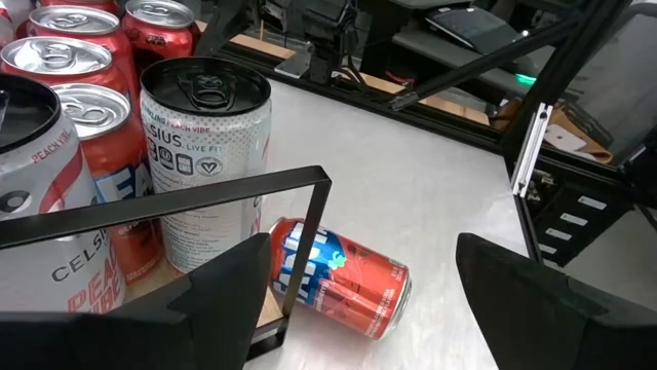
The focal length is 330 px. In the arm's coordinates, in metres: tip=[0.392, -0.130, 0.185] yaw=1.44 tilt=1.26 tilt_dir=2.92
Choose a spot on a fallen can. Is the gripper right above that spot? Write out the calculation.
Fallen can: at (339, 276)
Where the gripper would land: below the picture
Gap right in the picture ≈ 0.029 m
Gap up in the picture ≈ 0.081 m
Picture right, in the arm's axes = (cos(yaw), sin(yaw)) = (cos(1.44), sin(1.44)) = (0.130, 0.991)
Picture up, in the arm's axes = (-sin(yaw), cos(yaw)) = (-0.991, 0.130)
Move = gap right · picture right + gap up · picture up = 0.029 · (0.130, 0.991) + 0.081 · (-0.991, 0.130) = (-0.077, 0.039) m
Target = tip + move = (0.392, -0.130) + (-0.077, 0.039) = (0.315, -0.091) m
Length of the move = √((-0.077)² + 0.039²) = 0.086 m
Lined up (within 0.02 m)? 0.086 ≥ 0.02, so no
